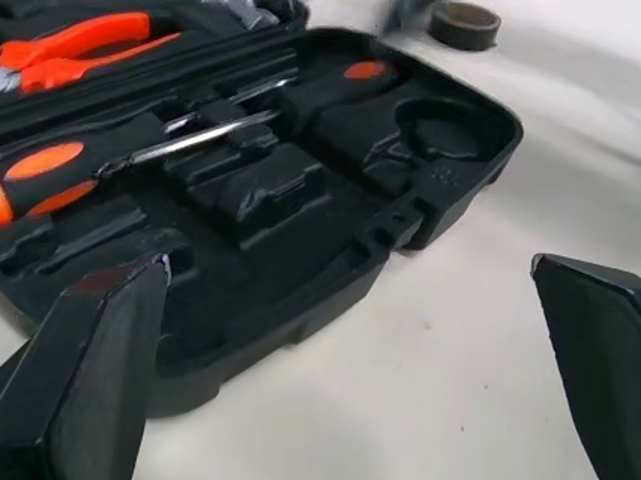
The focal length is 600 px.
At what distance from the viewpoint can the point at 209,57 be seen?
0.289 metres

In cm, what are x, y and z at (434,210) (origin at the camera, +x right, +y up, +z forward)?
(4.6, 1.1, 23.7)

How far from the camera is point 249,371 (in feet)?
0.675

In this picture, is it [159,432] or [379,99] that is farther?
[379,99]

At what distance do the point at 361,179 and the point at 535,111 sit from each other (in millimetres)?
174

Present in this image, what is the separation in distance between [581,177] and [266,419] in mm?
234

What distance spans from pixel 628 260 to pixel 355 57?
177 mm

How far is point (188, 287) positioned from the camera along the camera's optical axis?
0.205 meters

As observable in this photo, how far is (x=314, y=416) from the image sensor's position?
0.640 feet

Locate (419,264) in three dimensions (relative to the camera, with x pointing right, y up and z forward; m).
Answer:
(0.044, -0.011, 0.263)

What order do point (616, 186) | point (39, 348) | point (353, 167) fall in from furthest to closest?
point (616, 186), point (353, 167), point (39, 348)

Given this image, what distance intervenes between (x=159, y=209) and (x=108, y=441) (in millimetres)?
169

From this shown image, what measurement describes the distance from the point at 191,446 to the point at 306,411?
4.0 centimetres

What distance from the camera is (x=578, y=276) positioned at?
91mm

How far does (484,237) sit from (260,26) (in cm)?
16.5

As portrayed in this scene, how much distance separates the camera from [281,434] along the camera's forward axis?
0.188 meters

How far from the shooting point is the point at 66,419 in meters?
0.060

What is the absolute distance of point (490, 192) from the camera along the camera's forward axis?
1.020 feet

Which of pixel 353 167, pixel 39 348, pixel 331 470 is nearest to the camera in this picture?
pixel 39 348

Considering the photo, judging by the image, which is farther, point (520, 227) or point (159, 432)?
point (520, 227)

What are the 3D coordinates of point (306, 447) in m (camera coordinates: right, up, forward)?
(-0.004, -0.067, 0.186)

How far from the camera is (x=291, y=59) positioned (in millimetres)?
316

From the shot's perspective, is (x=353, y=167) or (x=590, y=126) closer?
(x=353, y=167)
